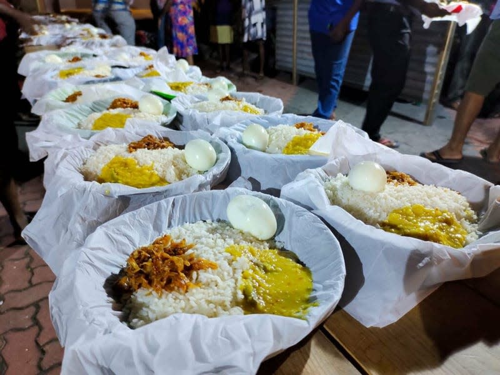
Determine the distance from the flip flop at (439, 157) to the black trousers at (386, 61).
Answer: Around 69cm.
